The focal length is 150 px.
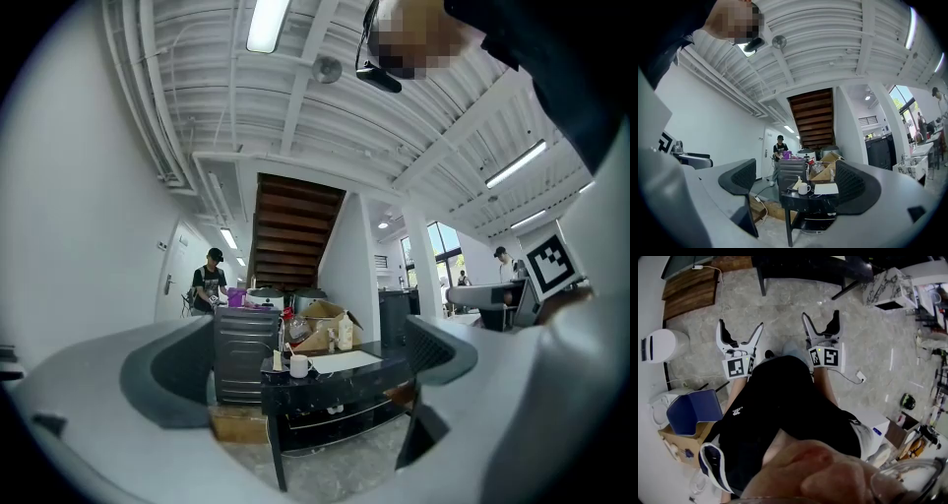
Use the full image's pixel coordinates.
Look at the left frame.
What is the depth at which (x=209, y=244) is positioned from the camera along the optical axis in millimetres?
3188

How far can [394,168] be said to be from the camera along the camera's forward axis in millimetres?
1792

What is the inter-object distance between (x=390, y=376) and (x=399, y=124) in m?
2.255

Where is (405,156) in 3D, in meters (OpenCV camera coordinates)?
(1.198, -1.224, 1.595)

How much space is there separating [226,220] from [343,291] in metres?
2.498

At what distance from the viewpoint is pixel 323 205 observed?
225.8 centimetres

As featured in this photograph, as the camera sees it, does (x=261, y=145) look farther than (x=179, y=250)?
No

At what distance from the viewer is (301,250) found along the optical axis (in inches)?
104.72

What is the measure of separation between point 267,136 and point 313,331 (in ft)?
6.864

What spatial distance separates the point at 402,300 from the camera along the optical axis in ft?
5.551

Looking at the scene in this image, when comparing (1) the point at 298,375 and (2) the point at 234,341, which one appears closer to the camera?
(1) the point at 298,375

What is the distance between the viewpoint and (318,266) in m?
2.984

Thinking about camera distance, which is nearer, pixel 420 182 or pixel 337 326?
pixel 337 326

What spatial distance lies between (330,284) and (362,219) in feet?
4.226

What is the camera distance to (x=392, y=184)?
2.018 m

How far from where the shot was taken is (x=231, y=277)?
4.196 m

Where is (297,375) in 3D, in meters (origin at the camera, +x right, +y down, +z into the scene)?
(-0.085, 0.583, 0.561)
